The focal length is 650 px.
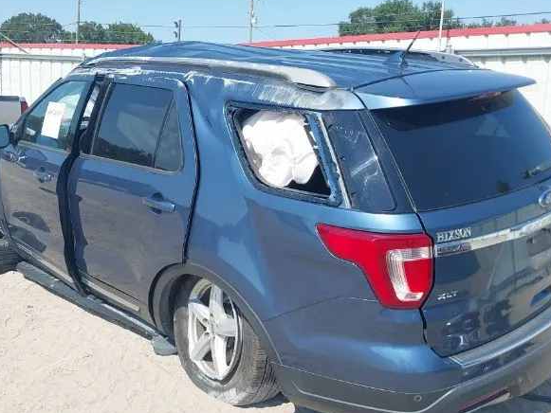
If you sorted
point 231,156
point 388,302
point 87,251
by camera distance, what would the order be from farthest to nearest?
point 87,251 → point 231,156 → point 388,302

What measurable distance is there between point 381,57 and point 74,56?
1112 centimetres

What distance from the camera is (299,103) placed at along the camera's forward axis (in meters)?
2.90

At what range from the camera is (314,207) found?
2.75 metres

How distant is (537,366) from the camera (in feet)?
9.87

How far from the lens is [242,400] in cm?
340

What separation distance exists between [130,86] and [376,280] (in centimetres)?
206

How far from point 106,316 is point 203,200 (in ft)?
5.22

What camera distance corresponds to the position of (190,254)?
10.7 ft

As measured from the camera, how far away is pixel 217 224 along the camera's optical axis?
312 cm

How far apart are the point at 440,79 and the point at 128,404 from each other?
7.68 feet

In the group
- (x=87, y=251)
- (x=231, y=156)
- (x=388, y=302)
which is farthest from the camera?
(x=87, y=251)

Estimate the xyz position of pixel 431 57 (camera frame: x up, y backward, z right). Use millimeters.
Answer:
(862, -3838, 896)

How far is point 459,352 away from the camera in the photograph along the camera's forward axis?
274 cm

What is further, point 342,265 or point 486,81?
point 486,81

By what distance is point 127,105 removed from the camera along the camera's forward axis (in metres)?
3.87

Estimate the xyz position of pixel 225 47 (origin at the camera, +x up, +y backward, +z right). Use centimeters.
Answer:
(94, -387, -30)

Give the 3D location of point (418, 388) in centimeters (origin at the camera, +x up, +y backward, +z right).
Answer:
(-74, -264, 58)

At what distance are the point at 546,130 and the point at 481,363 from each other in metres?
1.43

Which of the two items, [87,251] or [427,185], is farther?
[87,251]

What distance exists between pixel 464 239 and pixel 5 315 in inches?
136

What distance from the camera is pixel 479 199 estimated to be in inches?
110

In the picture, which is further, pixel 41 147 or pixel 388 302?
pixel 41 147
